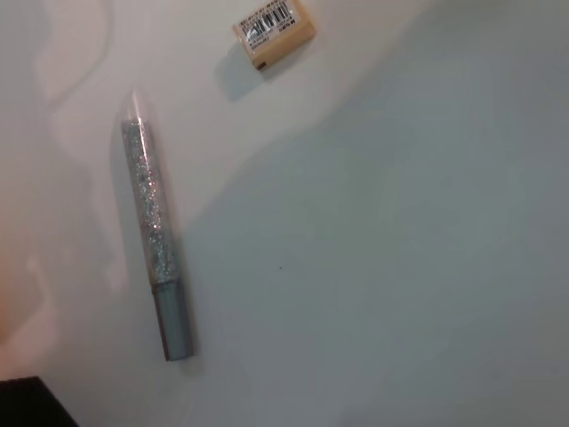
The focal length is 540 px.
Does the eraser @ <274, 31> fall at a range of less than 0.6 metres from the camera? Write 1 for yes and 0 for no. 1
Could you tell me how far apart the eraser @ <274, 31> and the glue stick @ <158, 239> really are? ~0.105 metres
Which object, pixel <165, 245> or pixel <35, 15>, has more distance to the camera? Pixel <35, 15>
Tell me the distance from the viewpoint to the glue stick @ <158, 239>. ~0.240 metres
Estimate how far pixel <370, 217> lies from pixel <410, 363> in the physical scene. ~0.059 metres
Please report the distance between the lens and pixel <316, 209>. ~0.232 metres
